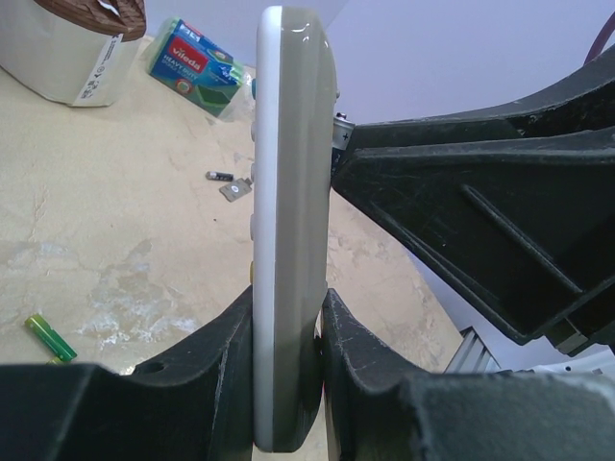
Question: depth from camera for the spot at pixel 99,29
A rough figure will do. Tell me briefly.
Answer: It's 35 centimeters away.

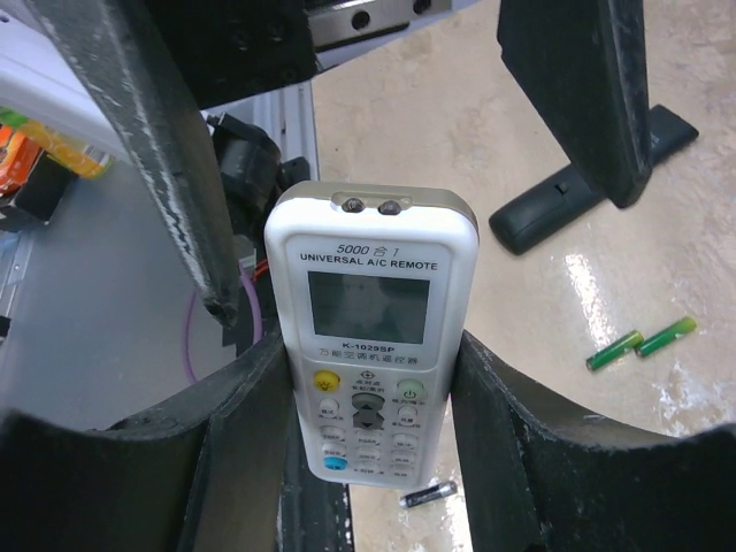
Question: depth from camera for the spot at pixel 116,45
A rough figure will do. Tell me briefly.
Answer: It's 8 centimeters away.

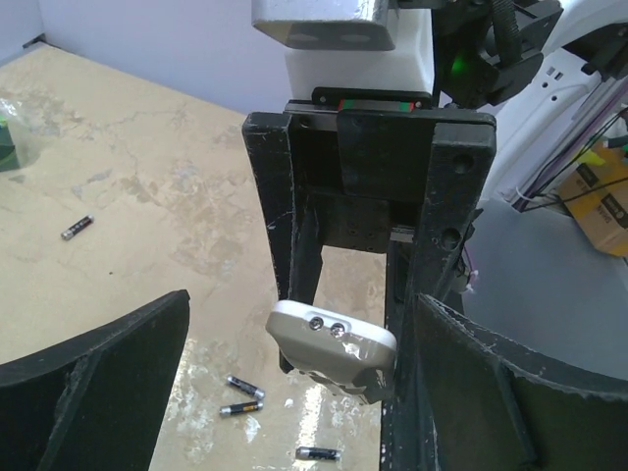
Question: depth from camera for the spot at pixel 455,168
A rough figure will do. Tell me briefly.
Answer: It's 14 centimeters away.

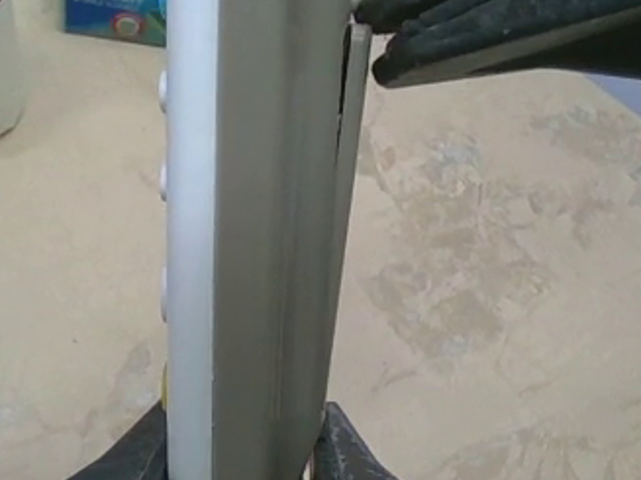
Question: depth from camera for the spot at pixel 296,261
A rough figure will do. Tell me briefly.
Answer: It's 10 centimeters away.

